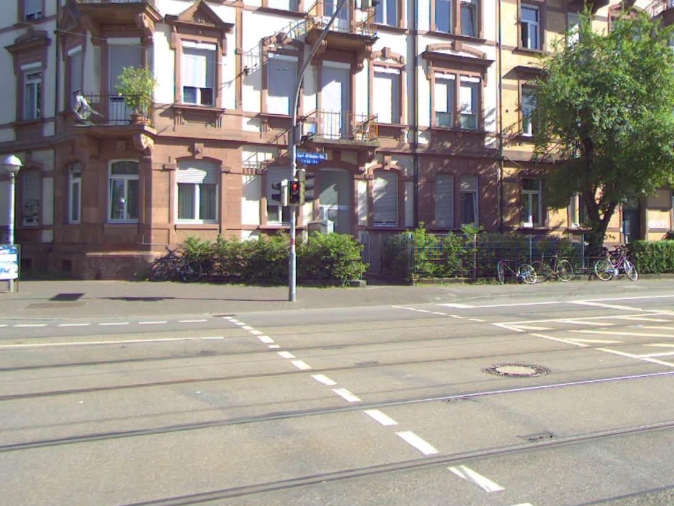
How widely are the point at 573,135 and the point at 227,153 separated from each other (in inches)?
465

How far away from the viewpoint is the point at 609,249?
23034 millimetres

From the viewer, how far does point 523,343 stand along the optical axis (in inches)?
341

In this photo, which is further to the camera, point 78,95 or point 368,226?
point 368,226

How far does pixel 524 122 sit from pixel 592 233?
6.09 m

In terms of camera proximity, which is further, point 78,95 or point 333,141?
point 333,141

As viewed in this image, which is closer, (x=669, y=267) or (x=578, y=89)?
(x=578, y=89)

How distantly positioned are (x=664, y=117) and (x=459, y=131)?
24.6 feet

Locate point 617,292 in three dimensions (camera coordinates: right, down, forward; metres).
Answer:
(7.41, 1.01, 15.92)

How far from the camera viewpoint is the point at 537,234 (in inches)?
898

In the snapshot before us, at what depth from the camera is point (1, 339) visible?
30.1ft

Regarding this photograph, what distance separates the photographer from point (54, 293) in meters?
16.2

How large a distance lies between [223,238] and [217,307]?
5.69 m

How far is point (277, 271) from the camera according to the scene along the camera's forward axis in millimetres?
18729

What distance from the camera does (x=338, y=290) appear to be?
54.5 feet

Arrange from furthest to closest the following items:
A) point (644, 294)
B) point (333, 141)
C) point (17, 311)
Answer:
point (333, 141), point (644, 294), point (17, 311)

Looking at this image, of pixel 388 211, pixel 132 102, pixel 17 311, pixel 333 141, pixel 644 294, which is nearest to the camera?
pixel 17 311

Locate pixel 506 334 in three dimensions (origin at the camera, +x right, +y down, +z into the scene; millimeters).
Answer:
(2607, 1189, 9322)

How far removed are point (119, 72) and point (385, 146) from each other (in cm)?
952

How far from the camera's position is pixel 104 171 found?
19.9 meters

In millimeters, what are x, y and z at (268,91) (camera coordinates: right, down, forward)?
(-2386, -5441, 21280)

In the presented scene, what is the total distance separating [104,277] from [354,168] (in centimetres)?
922

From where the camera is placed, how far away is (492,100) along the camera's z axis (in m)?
24.5
